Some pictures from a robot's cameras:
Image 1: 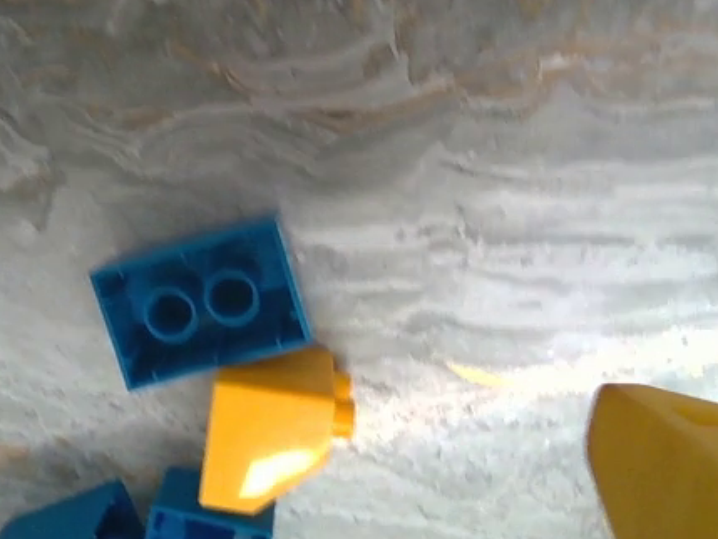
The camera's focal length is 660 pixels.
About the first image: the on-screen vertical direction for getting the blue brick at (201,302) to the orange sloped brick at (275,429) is down
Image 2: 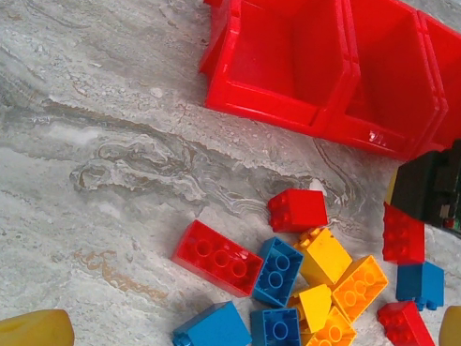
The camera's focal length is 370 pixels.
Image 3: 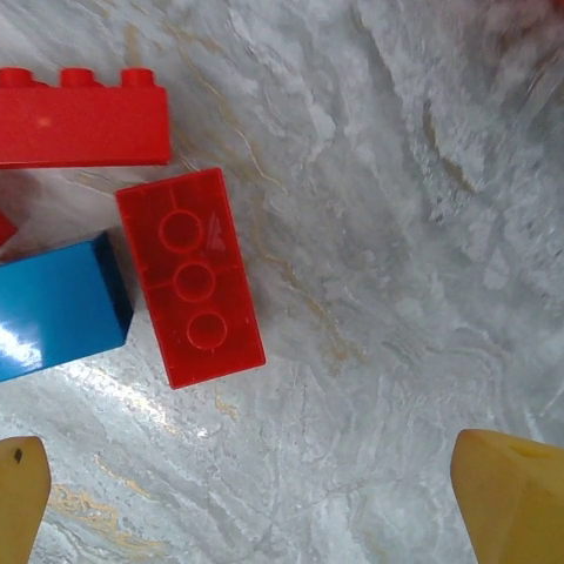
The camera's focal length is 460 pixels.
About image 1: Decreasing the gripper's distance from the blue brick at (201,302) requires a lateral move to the left.
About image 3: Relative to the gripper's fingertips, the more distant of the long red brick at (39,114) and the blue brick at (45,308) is the long red brick.
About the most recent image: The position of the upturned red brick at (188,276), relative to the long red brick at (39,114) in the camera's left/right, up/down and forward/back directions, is 0.035 m right, 0.041 m down and 0.025 m forward.
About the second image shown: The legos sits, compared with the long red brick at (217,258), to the right in the photo.
